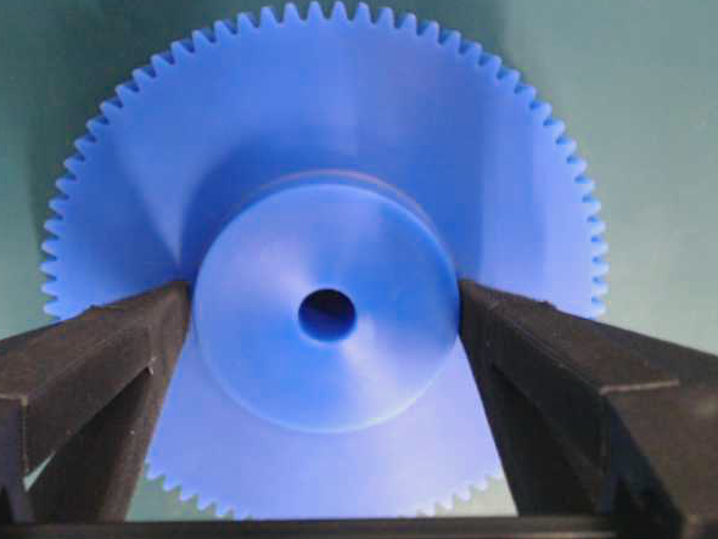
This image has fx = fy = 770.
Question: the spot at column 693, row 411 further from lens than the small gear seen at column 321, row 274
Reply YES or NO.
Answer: NO.

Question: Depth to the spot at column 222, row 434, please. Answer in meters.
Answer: Approximately 0.177 m.

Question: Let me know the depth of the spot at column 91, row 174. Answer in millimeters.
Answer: Approximately 158 mm.

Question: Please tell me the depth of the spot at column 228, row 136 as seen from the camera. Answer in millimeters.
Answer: Approximately 156 mm.

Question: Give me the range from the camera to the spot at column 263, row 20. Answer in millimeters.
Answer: Approximately 151 mm.

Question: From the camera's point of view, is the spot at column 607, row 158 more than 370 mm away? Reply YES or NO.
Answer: NO.

